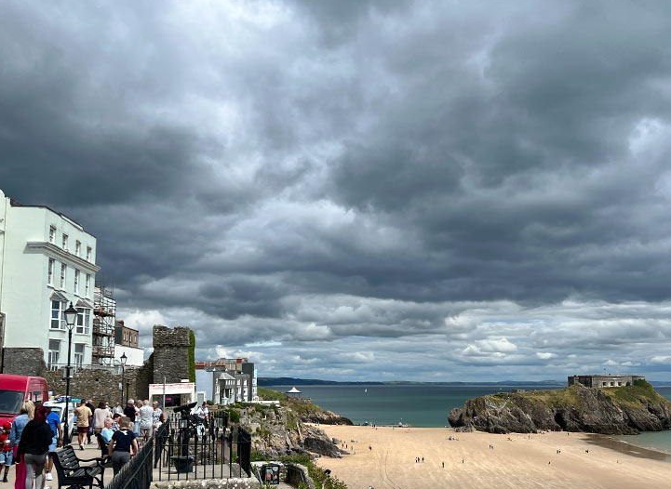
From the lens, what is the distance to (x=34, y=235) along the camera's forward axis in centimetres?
4262

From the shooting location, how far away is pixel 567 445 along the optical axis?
7564 centimetres

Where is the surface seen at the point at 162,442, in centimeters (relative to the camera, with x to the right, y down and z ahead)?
(-387, 447, 1349)

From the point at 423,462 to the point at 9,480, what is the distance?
49.2 meters

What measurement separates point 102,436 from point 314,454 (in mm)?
49407

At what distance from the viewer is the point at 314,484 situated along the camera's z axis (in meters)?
24.6

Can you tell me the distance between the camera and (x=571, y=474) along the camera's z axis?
50.4 metres

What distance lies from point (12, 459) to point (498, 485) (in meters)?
37.7

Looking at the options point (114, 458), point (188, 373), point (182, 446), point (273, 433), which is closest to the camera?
point (114, 458)

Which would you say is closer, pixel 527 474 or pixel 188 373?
pixel 188 373

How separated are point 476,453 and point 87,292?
43375mm

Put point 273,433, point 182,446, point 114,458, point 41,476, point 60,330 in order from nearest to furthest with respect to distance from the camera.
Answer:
1. point 41,476
2. point 114,458
3. point 182,446
4. point 60,330
5. point 273,433

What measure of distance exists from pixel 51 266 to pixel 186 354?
13.9m

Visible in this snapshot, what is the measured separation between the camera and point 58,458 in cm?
1041

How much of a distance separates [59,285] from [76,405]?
55.6 feet

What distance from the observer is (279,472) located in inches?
1043

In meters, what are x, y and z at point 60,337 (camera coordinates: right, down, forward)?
(-19.27, 6.64, 43.06)

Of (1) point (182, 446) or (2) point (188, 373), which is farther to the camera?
(2) point (188, 373)

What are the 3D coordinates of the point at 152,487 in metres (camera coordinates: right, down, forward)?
(-3.36, 4.48, 11.00)

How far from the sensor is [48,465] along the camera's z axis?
11.4 meters

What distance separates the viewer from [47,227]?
43.0m

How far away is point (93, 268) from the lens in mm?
50370
